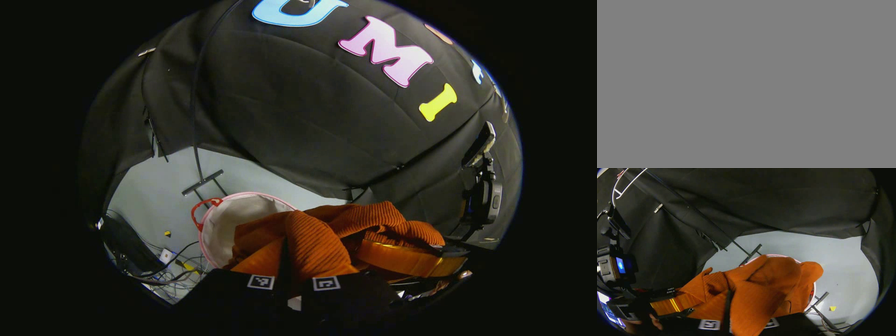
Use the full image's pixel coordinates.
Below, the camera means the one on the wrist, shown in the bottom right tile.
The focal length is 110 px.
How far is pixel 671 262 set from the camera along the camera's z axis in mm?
997

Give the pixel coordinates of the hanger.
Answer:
[635, 173]

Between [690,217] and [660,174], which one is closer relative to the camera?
[660,174]

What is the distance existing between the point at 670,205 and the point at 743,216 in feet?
2.26

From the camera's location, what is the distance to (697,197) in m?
0.72

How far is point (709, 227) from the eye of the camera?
101.1cm

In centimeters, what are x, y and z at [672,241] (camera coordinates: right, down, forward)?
(-72.0, -10.7, 89.6)

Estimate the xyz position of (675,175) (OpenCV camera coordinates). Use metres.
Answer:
(-0.484, -0.600, 0.464)

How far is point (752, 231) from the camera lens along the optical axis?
1.30m

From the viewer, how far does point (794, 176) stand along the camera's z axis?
459mm

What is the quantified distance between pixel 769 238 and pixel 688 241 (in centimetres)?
90.4

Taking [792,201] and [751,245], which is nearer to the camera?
[792,201]

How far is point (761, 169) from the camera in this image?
1.483ft

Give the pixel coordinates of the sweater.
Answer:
(761, 288)

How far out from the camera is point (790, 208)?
74.2cm

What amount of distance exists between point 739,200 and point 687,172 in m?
0.46

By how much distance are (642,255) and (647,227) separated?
1.138 ft

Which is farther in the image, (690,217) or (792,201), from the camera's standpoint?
(690,217)

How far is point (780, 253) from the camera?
107.8 cm
